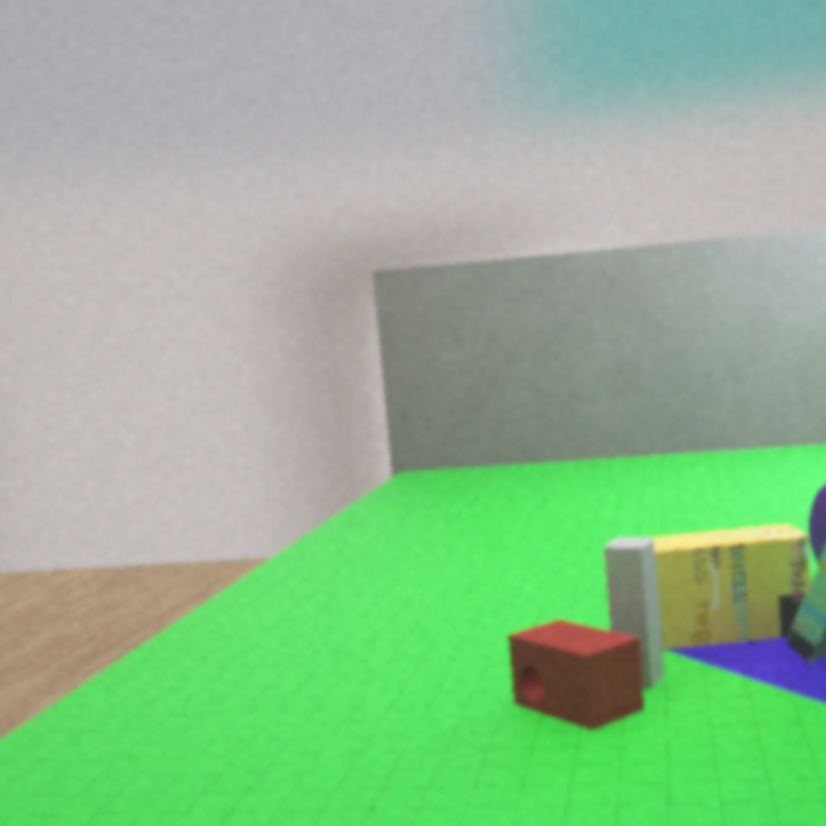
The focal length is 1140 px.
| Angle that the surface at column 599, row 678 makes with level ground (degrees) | 89 |
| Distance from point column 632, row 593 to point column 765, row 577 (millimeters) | 117 |
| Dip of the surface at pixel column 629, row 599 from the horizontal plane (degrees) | 90 |
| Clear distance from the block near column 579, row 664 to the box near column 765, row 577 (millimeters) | 82 |
